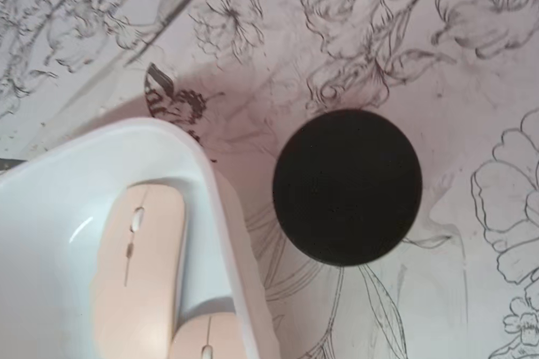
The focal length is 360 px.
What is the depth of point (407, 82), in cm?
22.6
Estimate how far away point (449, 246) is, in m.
0.209
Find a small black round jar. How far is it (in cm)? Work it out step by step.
Position in the image: (346, 187)
Edges: (272, 188), (422, 188)
Apparent size = 422 - 272 = 150 px
True size ≈ 6.9 cm
Distance = focal length * true size / apparent size = 360 * 6.9 / 150 = 16.6 cm
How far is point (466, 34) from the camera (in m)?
0.223
